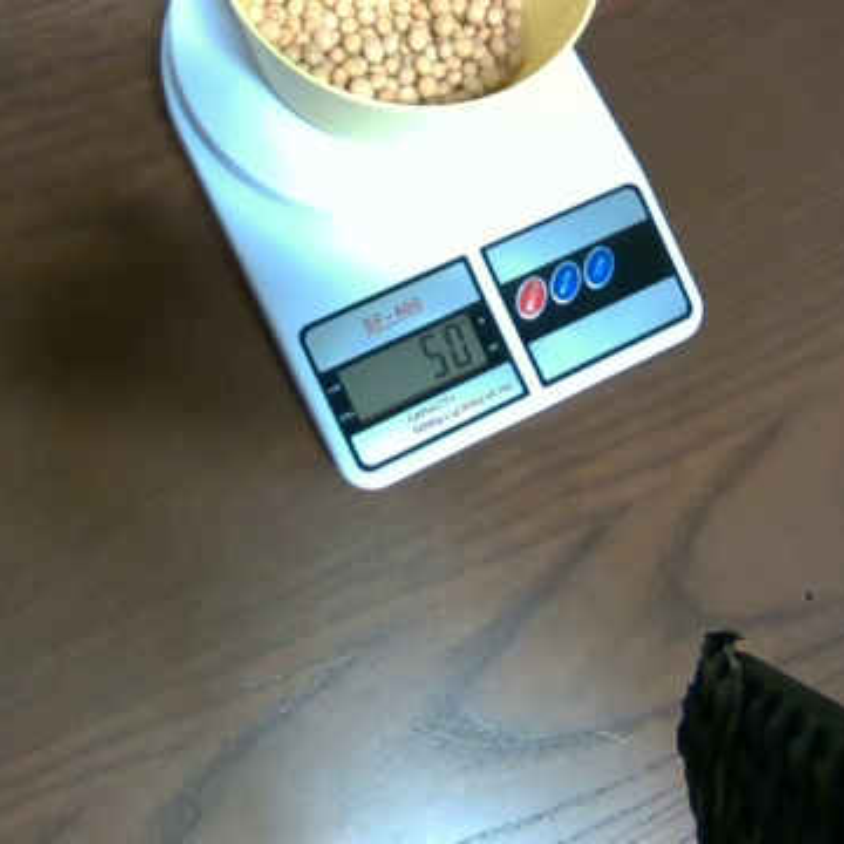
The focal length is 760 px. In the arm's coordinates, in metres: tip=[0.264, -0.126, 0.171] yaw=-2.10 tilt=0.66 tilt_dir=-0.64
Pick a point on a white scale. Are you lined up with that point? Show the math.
White scale: pixel (465, 268)
Going straight down, the gripper lands at: (294, 619)
Error right in the picture ≈ 0.059 m
Error up in the picture ≈ 0.124 m
Picture right, in the arm's axes = (cos(yaw), sin(yaw)) = (cos(-2.10), sin(-2.10)) = (-0.505, -0.863)
Picture up, in the arm's axes = (-sin(yaw), cos(yaw)) = (0.863, -0.505)
Move = error right × picture right + error up × picture up = 0.059 × (-0.505, -0.863) + 0.124 × (0.863, -0.505) = (0.077, -0.114) m
New position = tip + move = (0.264, -0.126) + (0.077, -0.114) = (0.341, -0.240) m
Length of the move = √(0.077² + (-0.114)²) = 0.138 m
Lined up (within 0.02 m)? 0.138 ≥ 0.02, so no
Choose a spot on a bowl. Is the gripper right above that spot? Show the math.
Bowl: pixel (357, 118)
Going straight down, the gripper lands at: (294, 619)
Error right in the picture ≈ 0.014 m
Error up in the picture ≈ 0.148 m
Picture right, in the arm's axes = (cos(yaw), sin(yaw)) = (cos(-2.10), sin(-2.10)) = (-0.505, -0.863)
Picture up, in the arm's axes = (-sin(yaw), cos(yaw)) = (0.863, -0.505)
Move = error right × picture right + error up × picture up = 0.014 × (-0.505, -0.863) + 0.148 × (0.863, -0.505) = (0.121, -0.087) m
New position = tip + move = (0.264, -0.126) + (0.121, -0.087) = (0.385, -0.213) m
Length of the move = √(0.121² + (-0.087)²) = 0.149 m
Lined up (within 0.02 m)? 0.149 ≥ 0.02, so no
